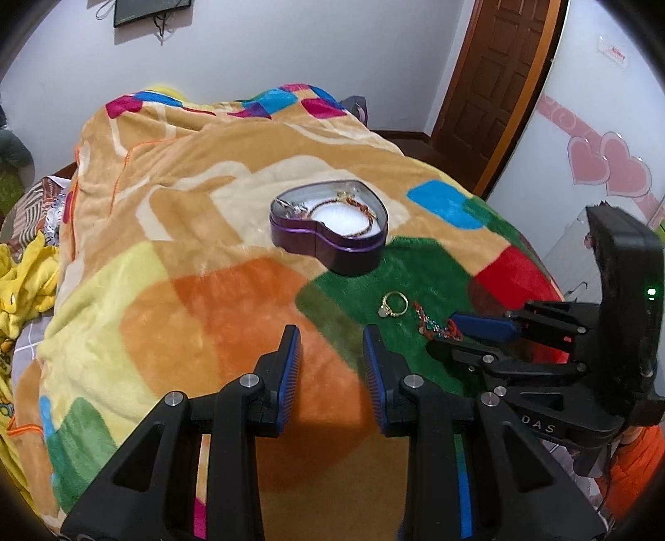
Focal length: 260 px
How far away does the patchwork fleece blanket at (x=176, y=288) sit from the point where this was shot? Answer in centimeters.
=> 14.6 centimeters
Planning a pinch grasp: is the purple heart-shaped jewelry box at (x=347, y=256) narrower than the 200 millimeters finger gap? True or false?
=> true
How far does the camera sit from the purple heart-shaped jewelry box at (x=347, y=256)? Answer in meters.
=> 0.191 meters
